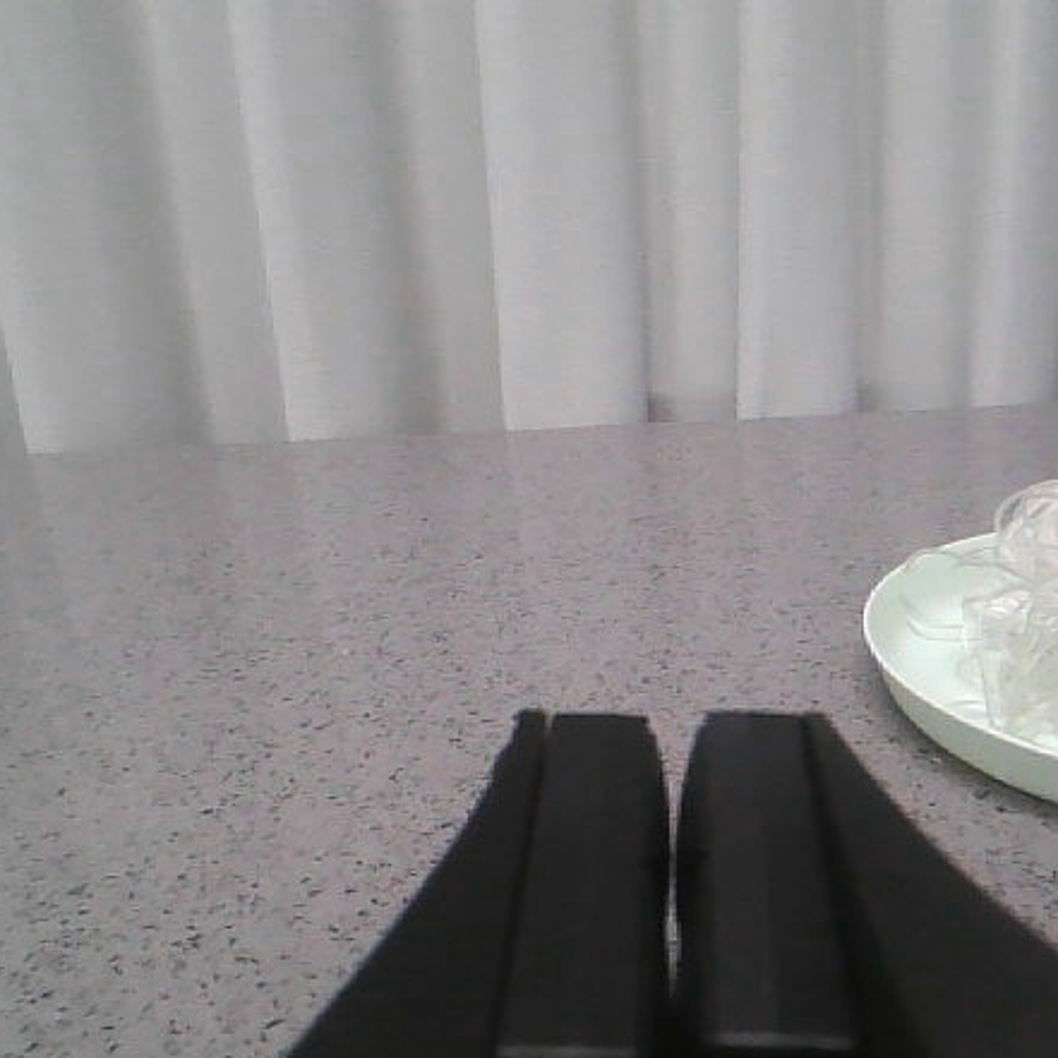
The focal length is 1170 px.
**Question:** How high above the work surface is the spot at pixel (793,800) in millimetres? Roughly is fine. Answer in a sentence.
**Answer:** It's 117 millimetres up.

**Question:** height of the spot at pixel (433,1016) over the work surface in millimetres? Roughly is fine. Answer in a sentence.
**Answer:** It's 122 millimetres up.

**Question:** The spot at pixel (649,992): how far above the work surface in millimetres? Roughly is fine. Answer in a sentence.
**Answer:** Its height is 118 millimetres.

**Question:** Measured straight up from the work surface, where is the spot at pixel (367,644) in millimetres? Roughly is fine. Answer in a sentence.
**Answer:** Its height is 0 millimetres.

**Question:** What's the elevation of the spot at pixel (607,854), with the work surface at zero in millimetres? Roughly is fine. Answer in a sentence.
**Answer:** Its height is 119 millimetres.

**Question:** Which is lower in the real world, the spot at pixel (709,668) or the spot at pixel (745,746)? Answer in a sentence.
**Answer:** The spot at pixel (709,668) is lower.

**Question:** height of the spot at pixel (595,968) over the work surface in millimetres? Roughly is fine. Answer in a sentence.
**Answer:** Its height is 119 millimetres.

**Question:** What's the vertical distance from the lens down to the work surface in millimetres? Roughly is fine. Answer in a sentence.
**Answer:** It's 171 millimetres up.

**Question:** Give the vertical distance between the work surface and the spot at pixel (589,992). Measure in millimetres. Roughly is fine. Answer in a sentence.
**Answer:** Its height is 119 millimetres.

